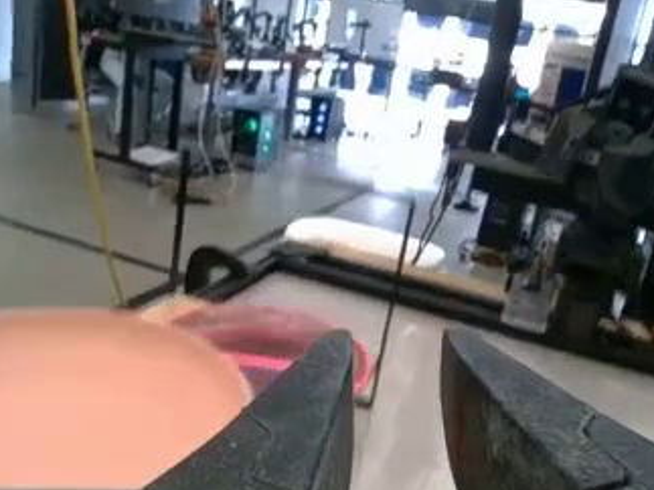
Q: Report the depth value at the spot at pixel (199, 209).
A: 11.8 ft
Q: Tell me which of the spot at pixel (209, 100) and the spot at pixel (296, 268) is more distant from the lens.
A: the spot at pixel (209, 100)
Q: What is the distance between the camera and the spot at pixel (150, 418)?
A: 1.2 ft
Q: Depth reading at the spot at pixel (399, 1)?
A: 15.6 ft
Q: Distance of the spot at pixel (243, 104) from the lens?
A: 14.9 ft
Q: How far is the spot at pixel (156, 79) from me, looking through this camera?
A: 13.6 ft
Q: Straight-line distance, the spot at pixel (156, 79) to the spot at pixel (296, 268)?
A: 11.9 ft
